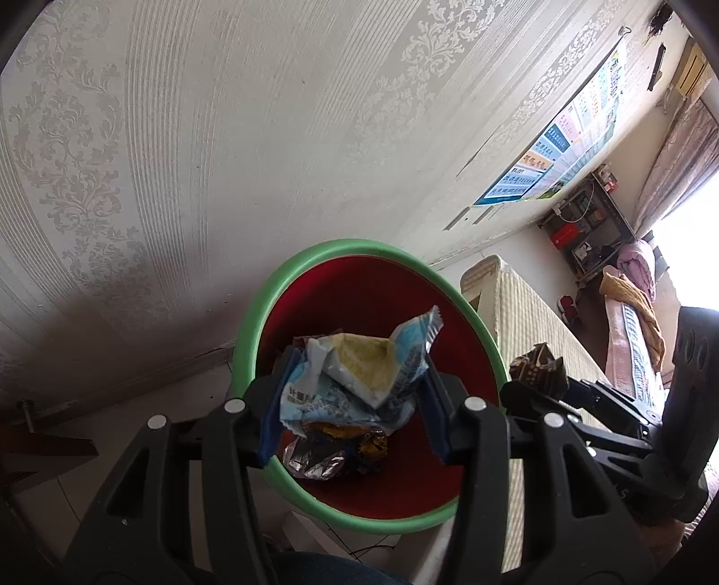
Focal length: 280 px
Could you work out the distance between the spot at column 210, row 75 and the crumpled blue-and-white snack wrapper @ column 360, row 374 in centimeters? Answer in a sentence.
Taking depth into account, the spot at column 210, row 75 and the crumpled blue-and-white snack wrapper @ column 360, row 374 are 17.7 centimeters apart.
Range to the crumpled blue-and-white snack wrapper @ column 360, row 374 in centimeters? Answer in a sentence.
The camera sees the crumpled blue-and-white snack wrapper @ column 360, row 374 at a depth of 10.4 centimeters.
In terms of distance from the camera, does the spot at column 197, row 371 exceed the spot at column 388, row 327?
yes
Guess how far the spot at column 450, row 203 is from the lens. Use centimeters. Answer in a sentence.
The spot at column 450, row 203 is at a depth of 51.1 centimeters.
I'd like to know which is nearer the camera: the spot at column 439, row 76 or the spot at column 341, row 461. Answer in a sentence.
When the spot at column 439, row 76 and the spot at column 341, row 461 are compared by distance to the camera, the closer is the spot at column 439, row 76.
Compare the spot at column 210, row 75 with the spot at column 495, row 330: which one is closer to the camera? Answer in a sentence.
Between the spot at column 495, row 330 and the spot at column 210, row 75, the nearer to the camera turns out to be the spot at column 210, row 75.
